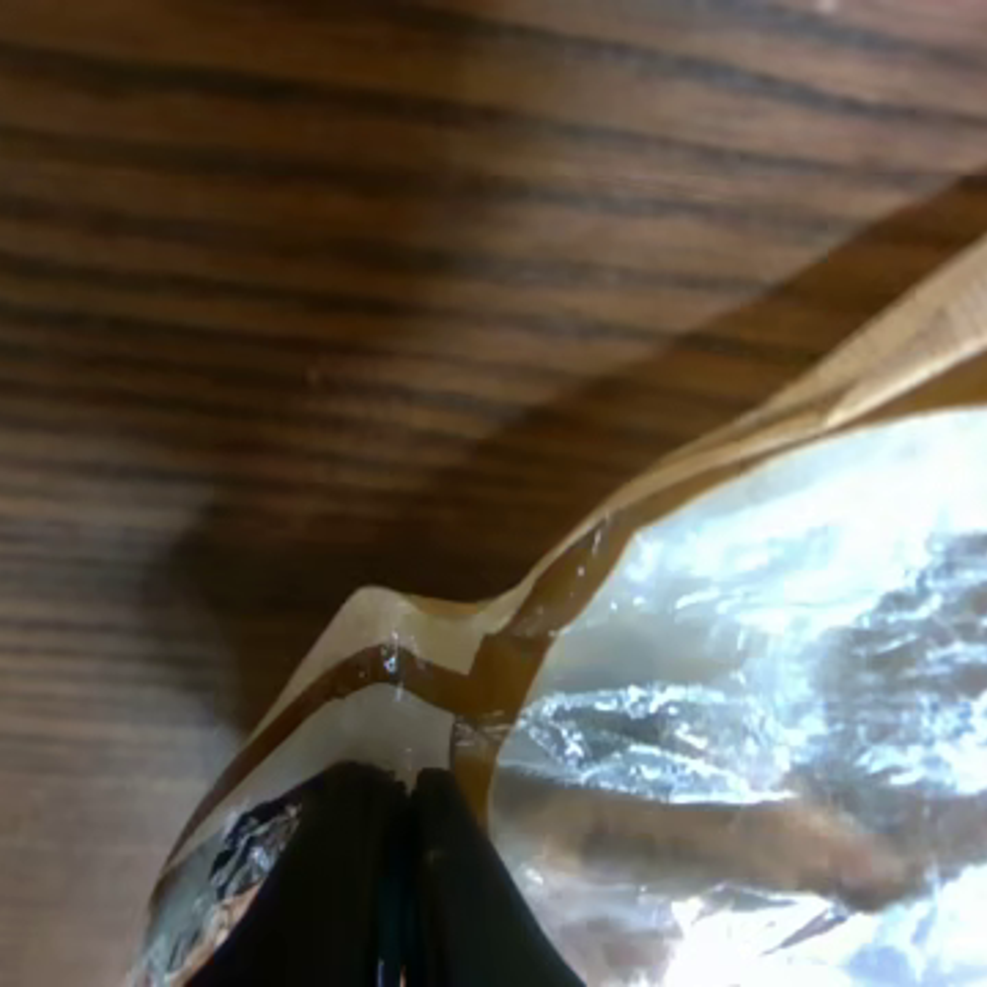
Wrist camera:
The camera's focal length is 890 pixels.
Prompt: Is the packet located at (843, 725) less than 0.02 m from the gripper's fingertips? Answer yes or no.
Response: no

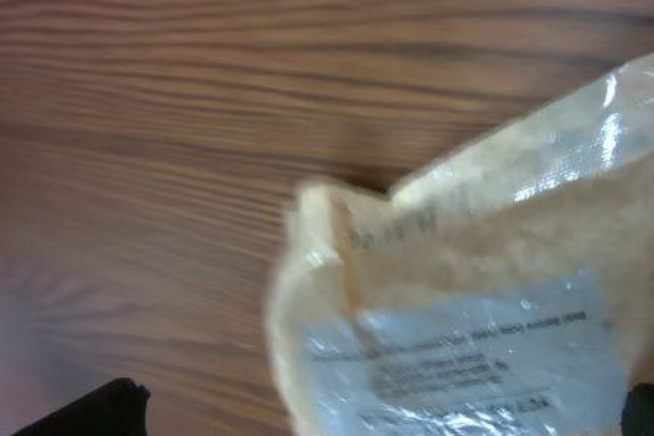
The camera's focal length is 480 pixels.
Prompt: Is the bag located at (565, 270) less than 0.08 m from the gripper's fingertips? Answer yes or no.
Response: yes

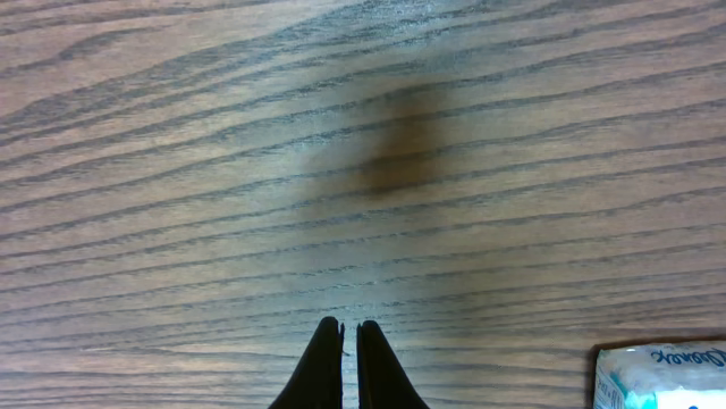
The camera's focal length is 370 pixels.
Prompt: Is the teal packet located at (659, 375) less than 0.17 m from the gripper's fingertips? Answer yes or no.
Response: yes

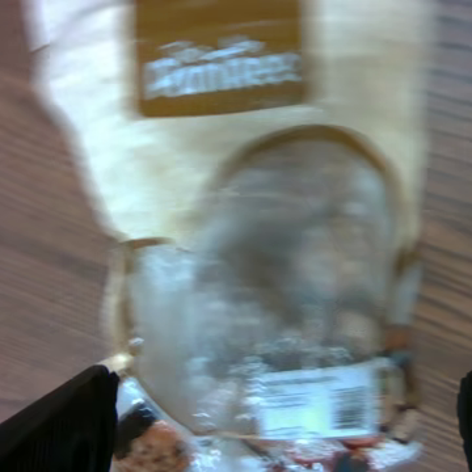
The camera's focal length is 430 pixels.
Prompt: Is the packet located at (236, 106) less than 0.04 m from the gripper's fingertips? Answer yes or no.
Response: no

